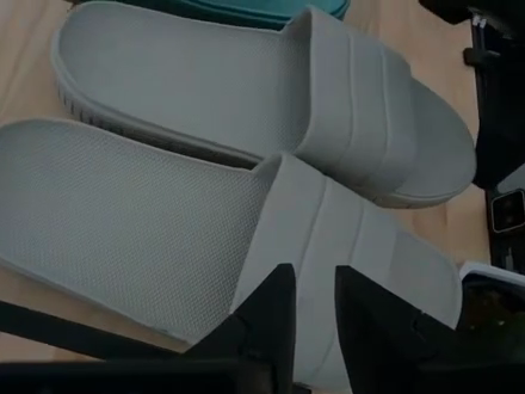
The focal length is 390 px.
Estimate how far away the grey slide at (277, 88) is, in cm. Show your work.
True size: about 25.9 cm
Endpoints: (58, 31), (472, 139)
Size in pixels = sqrt((472 - 58)^2 + (139 - 31)^2) = 428 px
Distance = focal length * true size / size in pixels = 390 * 25.9 / 428 = 23.6 cm
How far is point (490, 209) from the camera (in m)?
0.47
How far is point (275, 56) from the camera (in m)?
0.24
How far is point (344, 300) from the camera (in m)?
0.09
